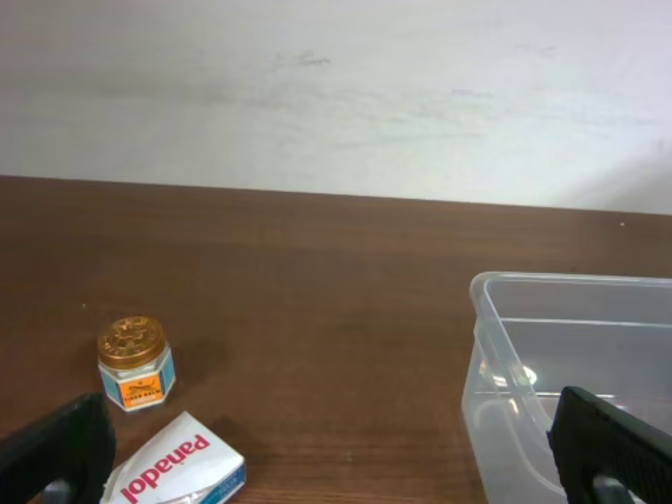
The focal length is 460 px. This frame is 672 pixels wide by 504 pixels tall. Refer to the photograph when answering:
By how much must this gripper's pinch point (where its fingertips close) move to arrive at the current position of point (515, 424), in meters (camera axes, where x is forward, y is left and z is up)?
(0.115, -0.084, -0.046)

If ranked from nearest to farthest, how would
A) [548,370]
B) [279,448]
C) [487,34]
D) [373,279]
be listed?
[279,448] → [548,370] → [373,279] → [487,34]

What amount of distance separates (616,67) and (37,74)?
2.341 feet

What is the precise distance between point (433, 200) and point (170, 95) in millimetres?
373

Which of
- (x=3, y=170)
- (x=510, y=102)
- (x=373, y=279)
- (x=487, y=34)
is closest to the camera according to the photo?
(x=373, y=279)

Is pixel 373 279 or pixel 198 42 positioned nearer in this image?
pixel 373 279

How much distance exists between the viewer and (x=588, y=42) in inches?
21.08

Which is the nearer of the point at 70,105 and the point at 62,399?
the point at 62,399

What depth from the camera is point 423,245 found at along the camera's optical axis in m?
0.52

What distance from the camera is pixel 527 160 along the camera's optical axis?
0.61 metres

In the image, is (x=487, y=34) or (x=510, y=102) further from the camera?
(x=510, y=102)

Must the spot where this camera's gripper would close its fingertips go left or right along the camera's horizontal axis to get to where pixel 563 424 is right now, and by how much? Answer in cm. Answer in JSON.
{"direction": "right", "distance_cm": 4.7}

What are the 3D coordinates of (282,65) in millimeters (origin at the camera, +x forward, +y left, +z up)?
(553, 65, 227)

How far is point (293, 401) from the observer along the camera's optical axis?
0.31 meters

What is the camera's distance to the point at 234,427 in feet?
0.95

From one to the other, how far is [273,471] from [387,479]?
0.07m

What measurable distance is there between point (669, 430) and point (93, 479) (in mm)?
362

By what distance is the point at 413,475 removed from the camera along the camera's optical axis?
0.27 meters

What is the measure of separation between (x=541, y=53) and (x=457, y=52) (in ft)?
0.33

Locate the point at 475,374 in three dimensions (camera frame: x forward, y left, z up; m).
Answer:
(0.285, -0.088, -0.077)

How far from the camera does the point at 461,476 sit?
269mm

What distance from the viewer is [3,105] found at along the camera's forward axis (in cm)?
58.0

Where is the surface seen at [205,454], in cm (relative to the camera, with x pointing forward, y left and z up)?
(23.6, 6.8, -10.5)

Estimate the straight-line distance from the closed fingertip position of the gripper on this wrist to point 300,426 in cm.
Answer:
21.4

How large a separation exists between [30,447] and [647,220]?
74.3 cm

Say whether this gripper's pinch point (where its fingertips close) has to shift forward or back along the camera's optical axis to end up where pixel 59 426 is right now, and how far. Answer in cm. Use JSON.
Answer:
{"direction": "back", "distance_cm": 1.7}

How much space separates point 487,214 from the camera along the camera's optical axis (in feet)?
1.99
